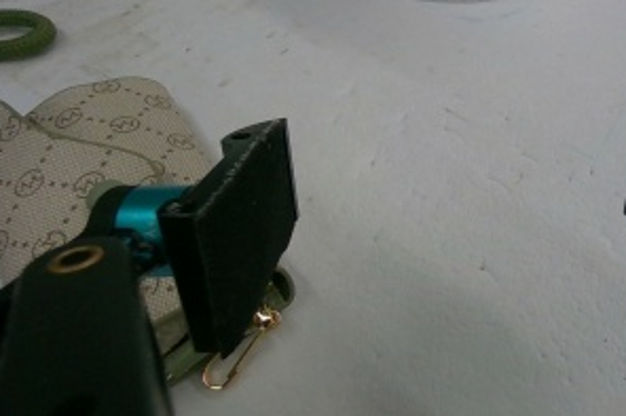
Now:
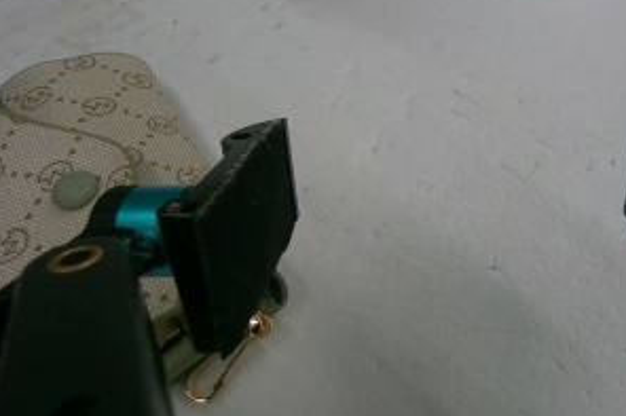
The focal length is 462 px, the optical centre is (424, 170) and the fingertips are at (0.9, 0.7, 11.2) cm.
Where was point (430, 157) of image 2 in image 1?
[423, 169]
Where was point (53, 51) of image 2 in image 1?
[77, 77]
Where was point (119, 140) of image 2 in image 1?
[144, 154]
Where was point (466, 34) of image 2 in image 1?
[456, 58]
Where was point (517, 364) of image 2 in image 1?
[504, 353]
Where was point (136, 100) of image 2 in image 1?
[156, 119]
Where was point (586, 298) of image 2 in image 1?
[568, 294]
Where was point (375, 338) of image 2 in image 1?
[374, 332]
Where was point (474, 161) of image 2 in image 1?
[464, 172]
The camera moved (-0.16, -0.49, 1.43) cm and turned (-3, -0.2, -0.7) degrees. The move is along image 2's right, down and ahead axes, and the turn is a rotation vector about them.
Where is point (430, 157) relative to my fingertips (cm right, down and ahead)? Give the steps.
Same point in image 1: (423, 169)
Lens distortion: small
Corrected for the turn = (423, 169) rotated by (3, 0.2, 0.7) degrees = (425, 145)
Shift in y = 145 - 157 = -12 px
Pixels from centre = 145 - 170 = -25 px
Depth = (focal length * move down - pixels from centre * move ahead) / shift = (462 * (-0.49) - (-25) * 1.43) / (-12) = (-226.38 - (-35.75)) / (-12) = -190.63 / (-12) = 15.9 cm
Right of the camera = (x - centre x) * depth / focal length = (430 - 424) * 15.9 / 462 = 0.2 cm
Down from the camera = (y - centre y) * depth / focal length = (157 - 170) * 15.9 / 462 = -0.4 cm
From the fingertips = (right, down, depth) - fingertips = (0.2, -0.4, 15.9) - (0.9, 0.7, 11.2) = (-0.7, -1.1, 4.7) cm
If I closed now, would that point be between the fingertips? no
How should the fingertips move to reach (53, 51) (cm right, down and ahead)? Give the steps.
Same point in image 1: (77, 77)
Lens distortion: small
Corrected for the turn = (77, 77) rotated by (3, 0.2, 0.7) degrees = (77, 48)
Shift in x = 77 - 53 = 24 px
Pixels from centre = 77 - 424 = -347 px
Depth = (focal length * move right - pixels from centre * move ahead) / shift = (462 * (-0.16) - (-347) * 1.43) / 24 = (-73.92 - (-496.21)) / 24 = 422.29 / 24 = 17.6 cm
Right of the camera ≈ -14.3 cm
Down from the camera ≈ -4.6 cm
From the fingertips = (right, down, depth) - fingertips = (-14.3, -4.6, 17.6) - (0.9, 0.7, 11.2) = (-15.2, -5.3, 6.4) cm
If I closed now, would that point be between the fingertips? no
